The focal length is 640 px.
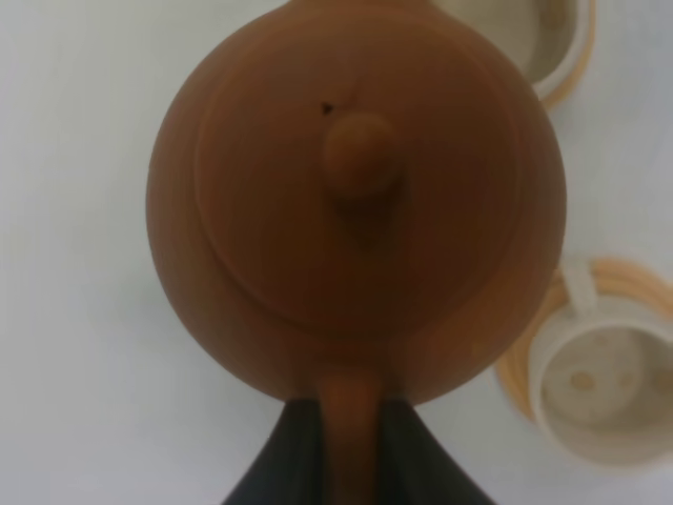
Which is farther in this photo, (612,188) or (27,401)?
(27,401)

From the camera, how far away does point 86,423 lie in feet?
1.107

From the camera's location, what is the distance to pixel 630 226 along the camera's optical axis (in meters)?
0.227

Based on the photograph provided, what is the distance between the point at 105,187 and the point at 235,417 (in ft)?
0.403

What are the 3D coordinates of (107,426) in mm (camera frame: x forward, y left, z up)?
(334, 117, -91)

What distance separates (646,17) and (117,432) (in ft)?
0.981

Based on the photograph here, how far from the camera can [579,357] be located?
23.8 cm

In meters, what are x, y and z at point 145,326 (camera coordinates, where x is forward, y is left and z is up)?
(0.308, 0.090, -0.036)

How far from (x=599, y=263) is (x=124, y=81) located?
204 mm

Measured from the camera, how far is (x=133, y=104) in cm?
27.7

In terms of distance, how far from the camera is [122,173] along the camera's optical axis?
0.288 metres

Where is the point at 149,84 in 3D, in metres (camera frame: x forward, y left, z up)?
(0.271, 0.078, 0.070)

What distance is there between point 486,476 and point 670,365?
0.296 ft

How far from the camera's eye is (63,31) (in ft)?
0.903

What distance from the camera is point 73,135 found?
29.0 centimetres

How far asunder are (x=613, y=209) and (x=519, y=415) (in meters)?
0.090

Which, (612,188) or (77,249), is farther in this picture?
(77,249)

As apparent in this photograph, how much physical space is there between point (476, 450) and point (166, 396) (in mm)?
150

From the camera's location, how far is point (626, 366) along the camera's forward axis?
234mm

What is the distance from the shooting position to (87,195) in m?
0.297

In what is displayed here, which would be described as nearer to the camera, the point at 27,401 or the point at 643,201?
the point at 643,201
